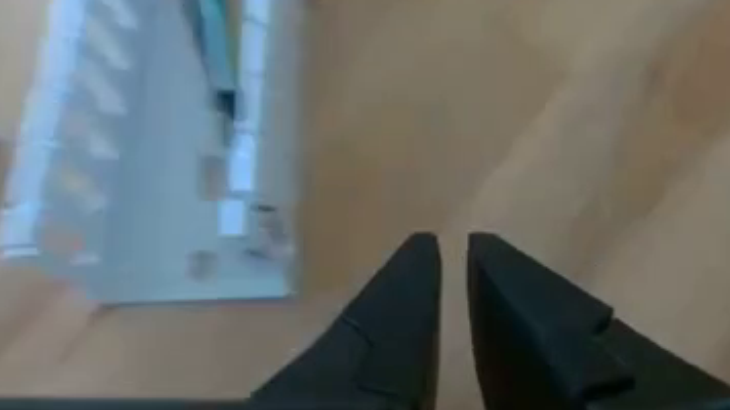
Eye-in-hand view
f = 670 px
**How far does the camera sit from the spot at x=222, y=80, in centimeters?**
19.6 centimeters

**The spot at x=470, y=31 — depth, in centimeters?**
19.7 centimeters

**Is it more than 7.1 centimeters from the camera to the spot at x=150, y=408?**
No

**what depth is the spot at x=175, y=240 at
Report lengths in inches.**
7.0 inches

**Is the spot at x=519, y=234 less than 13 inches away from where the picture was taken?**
Yes

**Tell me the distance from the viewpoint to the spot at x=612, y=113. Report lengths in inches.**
7.2 inches

